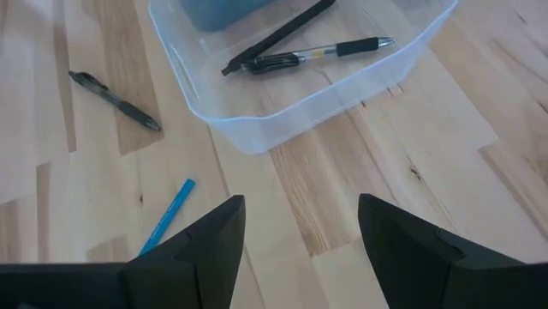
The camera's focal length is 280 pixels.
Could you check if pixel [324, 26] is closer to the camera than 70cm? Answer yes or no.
yes
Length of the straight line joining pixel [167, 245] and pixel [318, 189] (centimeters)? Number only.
17.0
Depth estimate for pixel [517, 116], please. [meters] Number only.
0.223
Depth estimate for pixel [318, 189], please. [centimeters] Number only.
22.5
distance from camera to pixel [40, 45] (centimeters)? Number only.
33.3
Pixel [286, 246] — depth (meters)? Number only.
0.213
